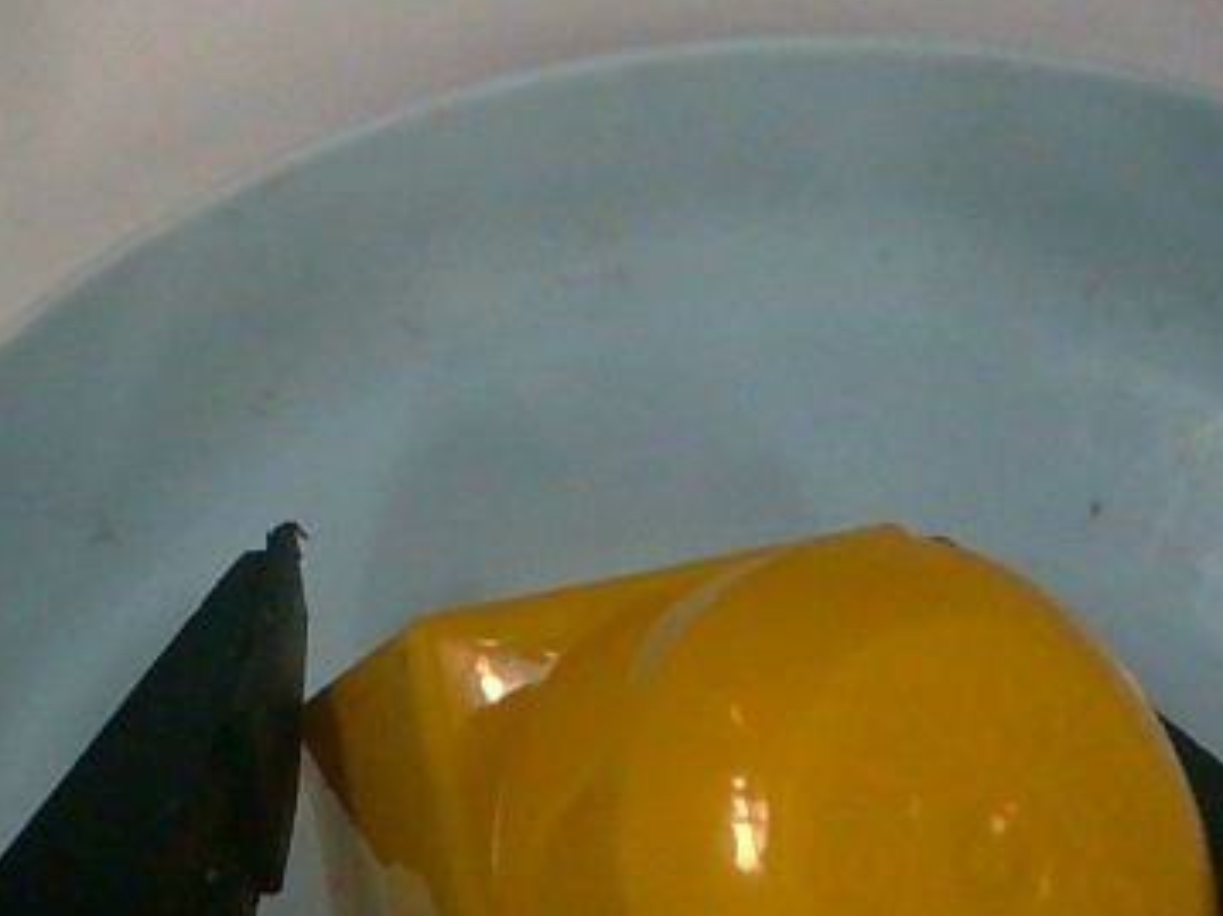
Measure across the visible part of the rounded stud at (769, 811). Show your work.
Real span ≈ 3.4 cm
Edges: (497, 811), (1193, 811)
Span in pixels = 1193 − 497 = 696 px
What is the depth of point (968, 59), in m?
0.116
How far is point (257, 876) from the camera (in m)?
0.083
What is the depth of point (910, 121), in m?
0.119
